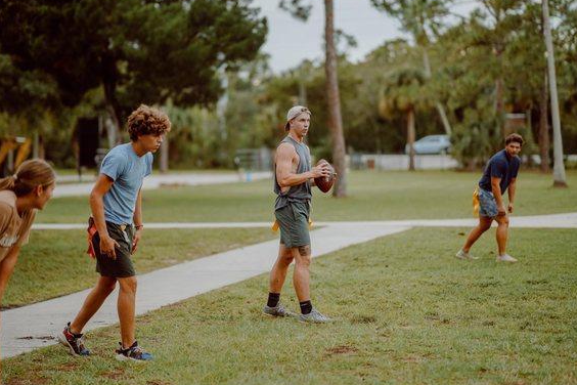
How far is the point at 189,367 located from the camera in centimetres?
570

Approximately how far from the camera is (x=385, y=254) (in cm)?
1169

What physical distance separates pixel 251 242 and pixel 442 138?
160 feet

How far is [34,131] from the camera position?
42363 millimetres

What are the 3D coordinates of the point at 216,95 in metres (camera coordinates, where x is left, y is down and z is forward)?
(2.68, -3.60, 29.60)

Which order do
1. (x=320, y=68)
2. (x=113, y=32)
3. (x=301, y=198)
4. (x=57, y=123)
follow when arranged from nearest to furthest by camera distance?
(x=301, y=198)
(x=113, y=32)
(x=57, y=123)
(x=320, y=68)

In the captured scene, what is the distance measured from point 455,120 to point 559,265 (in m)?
45.7

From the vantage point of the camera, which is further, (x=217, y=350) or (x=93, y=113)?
(x=93, y=113)

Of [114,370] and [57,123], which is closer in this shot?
[114,370]

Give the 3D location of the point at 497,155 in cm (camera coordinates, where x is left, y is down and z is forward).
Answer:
(-273, -49, 1037)

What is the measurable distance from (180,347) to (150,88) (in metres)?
21.2

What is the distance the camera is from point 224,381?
5341mm

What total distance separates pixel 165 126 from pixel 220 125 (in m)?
62.6

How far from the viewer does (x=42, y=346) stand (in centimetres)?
652

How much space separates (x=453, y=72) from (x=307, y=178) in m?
38.6

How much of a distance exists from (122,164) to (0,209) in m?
1.41

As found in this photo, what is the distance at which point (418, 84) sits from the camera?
54.7 m

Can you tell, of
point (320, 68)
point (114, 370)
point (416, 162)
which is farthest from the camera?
point (320, 68)

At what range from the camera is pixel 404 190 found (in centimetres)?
2973

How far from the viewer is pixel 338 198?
26.5 m

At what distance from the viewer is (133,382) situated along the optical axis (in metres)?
5.38

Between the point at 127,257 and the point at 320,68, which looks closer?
the point at 127,257

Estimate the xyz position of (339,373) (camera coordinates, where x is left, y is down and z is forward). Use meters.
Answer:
(-0.35, 1.23, 5.44)
